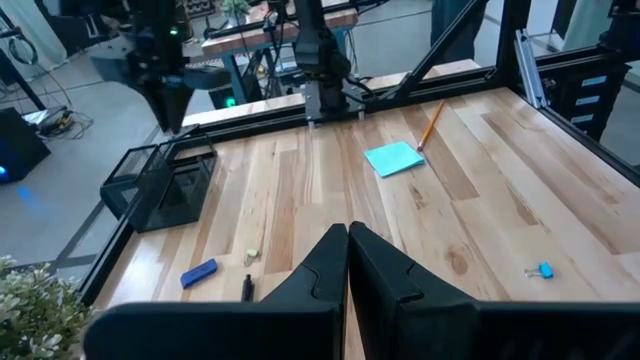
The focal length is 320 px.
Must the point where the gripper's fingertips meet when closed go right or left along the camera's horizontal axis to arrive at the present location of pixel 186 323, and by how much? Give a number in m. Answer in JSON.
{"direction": "left", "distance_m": 0.025}

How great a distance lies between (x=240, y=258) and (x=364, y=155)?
0.273 m

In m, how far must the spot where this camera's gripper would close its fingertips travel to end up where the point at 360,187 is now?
0.401

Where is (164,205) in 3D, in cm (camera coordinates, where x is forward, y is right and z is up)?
(53.4, -26.1, -3.7)

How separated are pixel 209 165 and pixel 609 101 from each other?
0.837 metres

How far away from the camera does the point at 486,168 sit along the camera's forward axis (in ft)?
1.590

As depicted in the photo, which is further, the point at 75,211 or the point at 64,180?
the point at 64,180

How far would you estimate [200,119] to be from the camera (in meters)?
0.811

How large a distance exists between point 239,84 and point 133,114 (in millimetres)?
2270

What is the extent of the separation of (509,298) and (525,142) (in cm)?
29.2

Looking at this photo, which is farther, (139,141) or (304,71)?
(139,141)

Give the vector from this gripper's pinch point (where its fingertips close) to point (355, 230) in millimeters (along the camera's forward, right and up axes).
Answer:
(-10, 0, 4)

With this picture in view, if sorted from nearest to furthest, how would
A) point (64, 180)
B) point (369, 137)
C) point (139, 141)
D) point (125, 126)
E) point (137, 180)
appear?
point (137, 180), point (369, 137), point (64, 180), point (139, 141), point (125, 126)

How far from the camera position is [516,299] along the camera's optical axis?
32.6 cm

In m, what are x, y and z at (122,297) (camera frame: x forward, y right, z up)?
(0.425, -0.264, -0.152)

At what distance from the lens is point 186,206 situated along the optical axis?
1.712 ft

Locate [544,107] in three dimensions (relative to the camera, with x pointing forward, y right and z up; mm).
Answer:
(573, 398, 135)

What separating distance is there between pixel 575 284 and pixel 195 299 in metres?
0.425

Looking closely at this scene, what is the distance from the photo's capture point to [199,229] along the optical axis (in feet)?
1.650

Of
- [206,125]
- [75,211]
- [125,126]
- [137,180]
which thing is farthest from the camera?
[125,126]

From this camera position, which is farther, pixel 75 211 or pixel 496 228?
pixel 75 211

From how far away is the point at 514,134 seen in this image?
0.535 meters

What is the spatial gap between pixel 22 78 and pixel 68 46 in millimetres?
1839

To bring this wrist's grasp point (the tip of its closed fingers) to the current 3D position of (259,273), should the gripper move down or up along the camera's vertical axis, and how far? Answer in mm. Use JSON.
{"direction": "down", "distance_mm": 97}

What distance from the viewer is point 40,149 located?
2.870 m

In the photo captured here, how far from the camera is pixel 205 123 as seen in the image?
0.778 meters

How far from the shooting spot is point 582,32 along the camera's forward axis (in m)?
2.150
